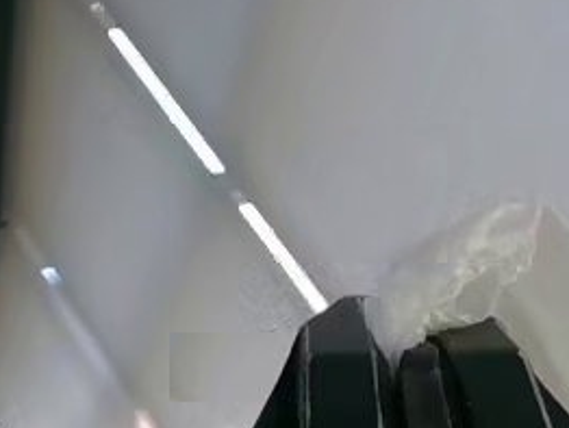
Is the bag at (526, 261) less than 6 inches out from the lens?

yes

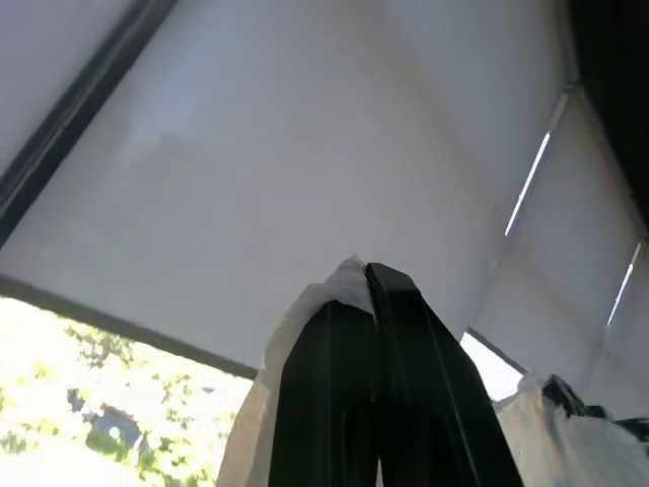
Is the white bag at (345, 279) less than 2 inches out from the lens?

no

